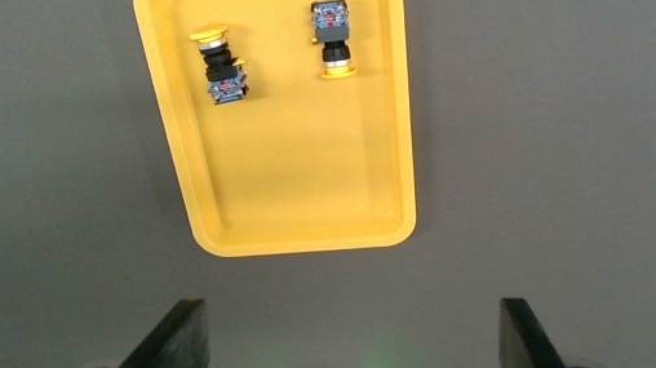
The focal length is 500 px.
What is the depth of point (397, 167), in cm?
59.6
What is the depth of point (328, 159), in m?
0.603
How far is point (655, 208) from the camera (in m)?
0.613
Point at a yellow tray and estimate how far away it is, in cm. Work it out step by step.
Pixel: (300, 167)
Endpoints: (162, 114), (408, 96)
Apparent size = √((408 − 162)² + (114 − 96)²) = 247 px
Real size ≈ 27.3 cm
Distance = focal length × real size ÷ apparent size = 500 × 27.3 ÷ 247 = 55.3 cm
